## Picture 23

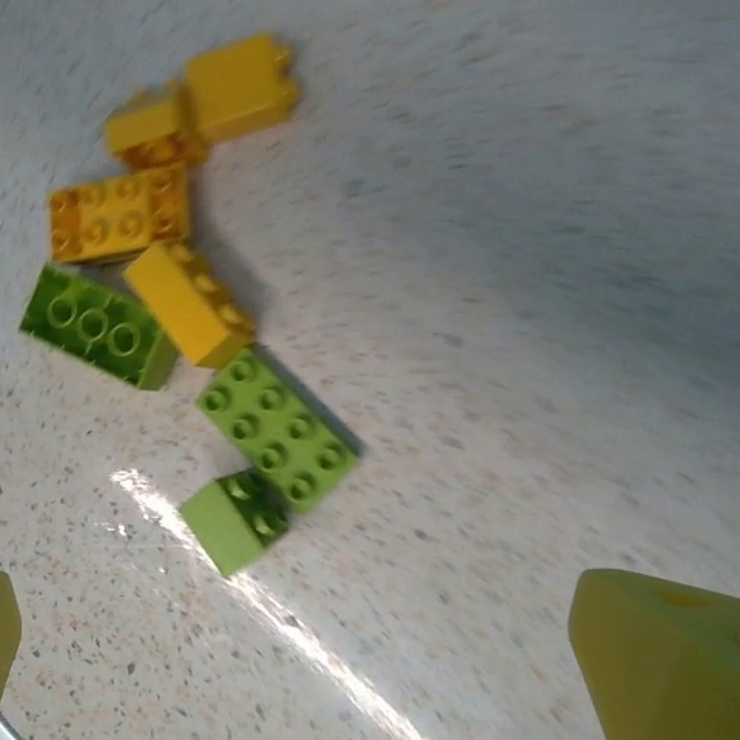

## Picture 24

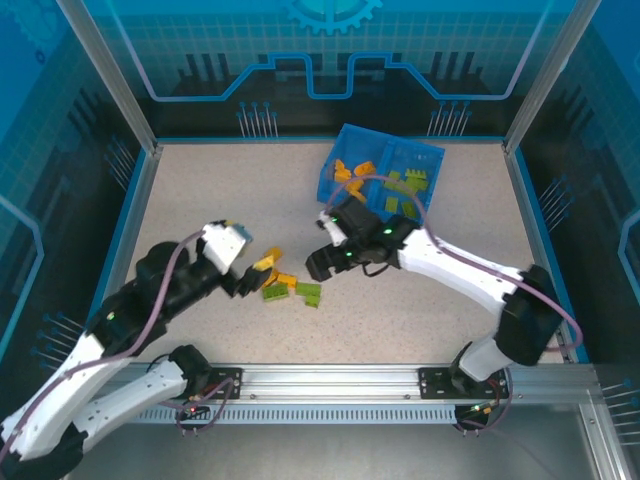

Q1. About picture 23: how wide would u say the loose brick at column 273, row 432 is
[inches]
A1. 1.2 inches

